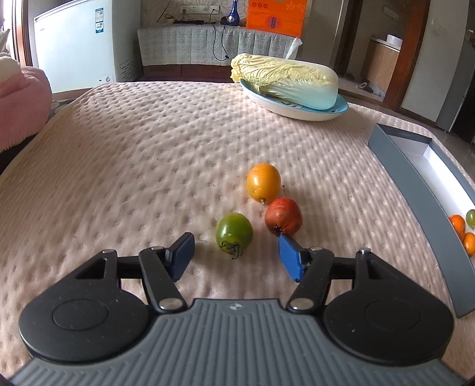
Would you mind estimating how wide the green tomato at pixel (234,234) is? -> It's about 2.8 centimeters across.
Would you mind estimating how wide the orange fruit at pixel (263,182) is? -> It's about 3.3 centimeters across.
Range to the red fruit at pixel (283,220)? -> Depth: 16.4 centimeters.
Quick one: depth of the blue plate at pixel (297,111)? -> It's about 30.2 centimeters away.
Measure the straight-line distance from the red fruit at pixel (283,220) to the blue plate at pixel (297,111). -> 20.0 centimeters or so.
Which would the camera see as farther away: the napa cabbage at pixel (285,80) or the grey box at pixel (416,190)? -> The farther one is the napa cabbage.
